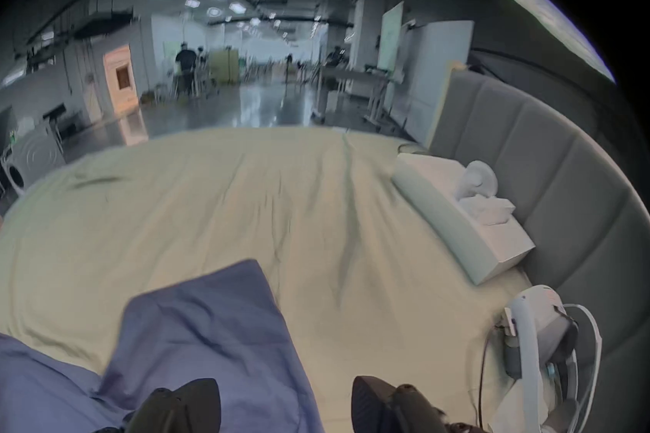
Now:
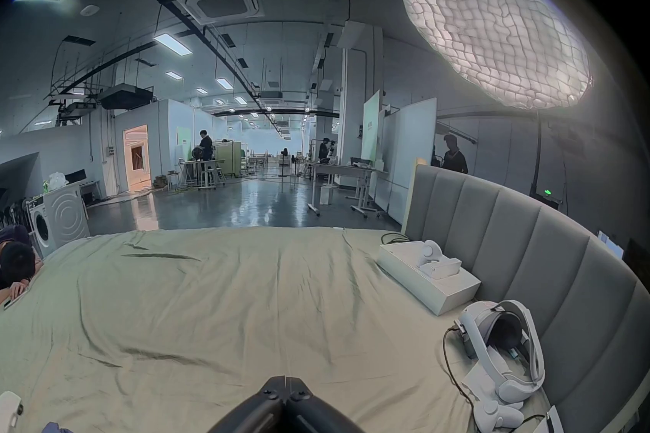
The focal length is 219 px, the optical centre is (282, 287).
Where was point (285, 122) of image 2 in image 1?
[292, 29]
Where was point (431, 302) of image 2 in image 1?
[471, 262]
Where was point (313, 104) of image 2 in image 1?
[324, 13]
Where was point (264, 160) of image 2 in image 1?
[268, 67]
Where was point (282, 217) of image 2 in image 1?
[280, 123]
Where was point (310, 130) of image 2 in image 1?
[321, 39]
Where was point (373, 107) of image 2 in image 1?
[394, 18]
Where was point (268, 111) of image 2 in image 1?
[271, 18]
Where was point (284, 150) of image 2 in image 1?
[289, 56]
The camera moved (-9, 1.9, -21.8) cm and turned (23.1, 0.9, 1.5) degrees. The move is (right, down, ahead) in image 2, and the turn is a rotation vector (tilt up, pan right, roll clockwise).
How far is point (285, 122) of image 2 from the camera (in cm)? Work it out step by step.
In image 1: (292, 29)
Lens distortion: too large to triangulate
Depth ≈ 542.1 cm
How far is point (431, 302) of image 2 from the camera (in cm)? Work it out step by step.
In image 1: (471, 262)
Lens distortion: too large to triangulate
Depth ≈ 47.7 cm
